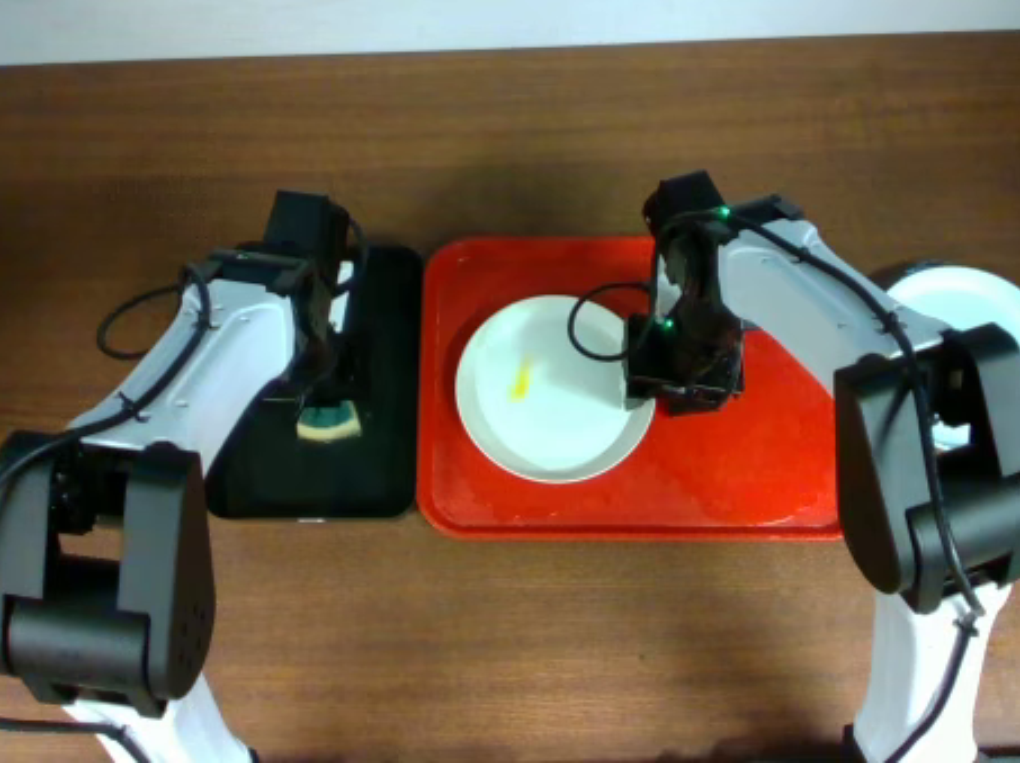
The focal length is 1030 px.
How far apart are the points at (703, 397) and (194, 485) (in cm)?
48.8
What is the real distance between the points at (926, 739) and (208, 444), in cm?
46.7
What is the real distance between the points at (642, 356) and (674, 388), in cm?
3.7
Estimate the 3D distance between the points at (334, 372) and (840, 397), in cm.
42.6
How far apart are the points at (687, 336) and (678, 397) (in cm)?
7.2
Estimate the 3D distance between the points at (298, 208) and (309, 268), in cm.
8.2
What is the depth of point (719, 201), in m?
0.788
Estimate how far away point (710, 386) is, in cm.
85.2
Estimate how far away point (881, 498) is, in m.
0.518
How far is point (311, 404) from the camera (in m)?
0.845
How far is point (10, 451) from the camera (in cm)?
47.5
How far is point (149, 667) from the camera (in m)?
0.474
